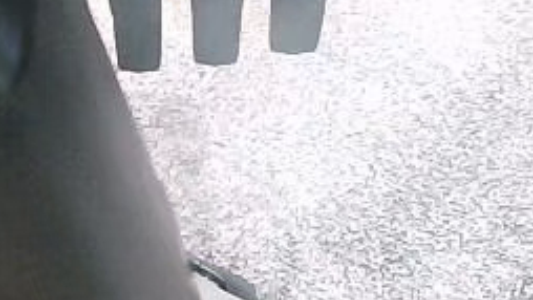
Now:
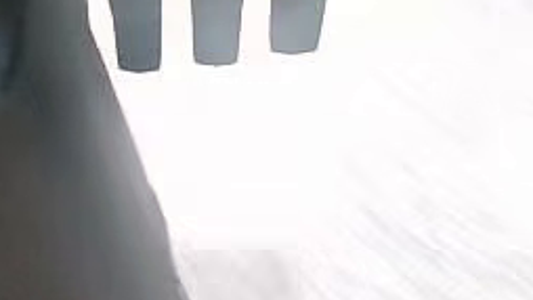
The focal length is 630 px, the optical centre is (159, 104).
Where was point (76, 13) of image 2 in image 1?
on the gripper
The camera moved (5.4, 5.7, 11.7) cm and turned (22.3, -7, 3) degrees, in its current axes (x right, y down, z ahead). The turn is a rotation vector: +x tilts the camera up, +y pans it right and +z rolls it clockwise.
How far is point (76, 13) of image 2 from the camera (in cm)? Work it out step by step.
In image 1: it moves with the camera, so can't triangulate
Estimated depth: about 6.6 cm
